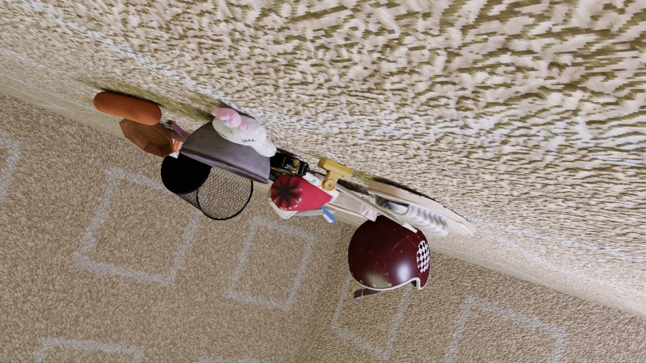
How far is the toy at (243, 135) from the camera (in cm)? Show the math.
Opposite edges: (212, 120), (276, 150)
Real size ≈ 9.3 cm
Size in pixels = √((276 − 212)² + (150 − 120)²) = 71 px
Focal length ≈ 460 px
Distance = focal length × real size ÷ size in pixels = 460 × 9.3 ÷ 71 = 60.3 cm
